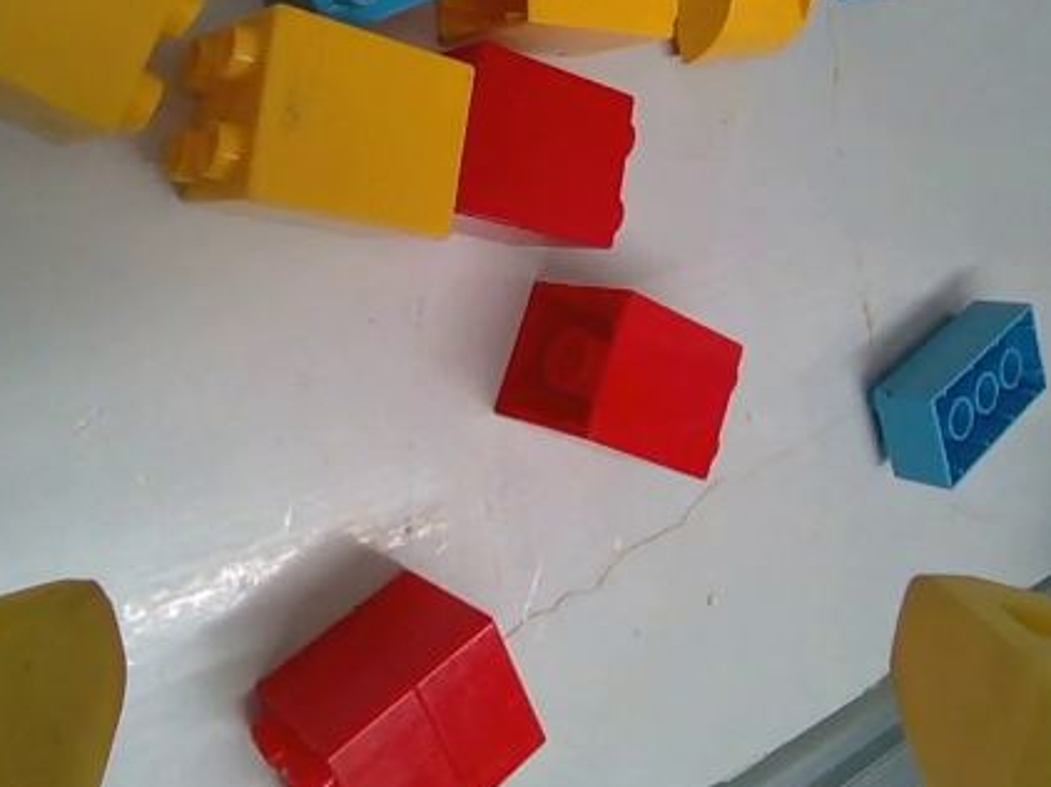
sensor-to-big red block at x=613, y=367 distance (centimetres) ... 19.8
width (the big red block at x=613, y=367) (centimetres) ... 3.0
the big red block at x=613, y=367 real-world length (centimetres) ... 4.8
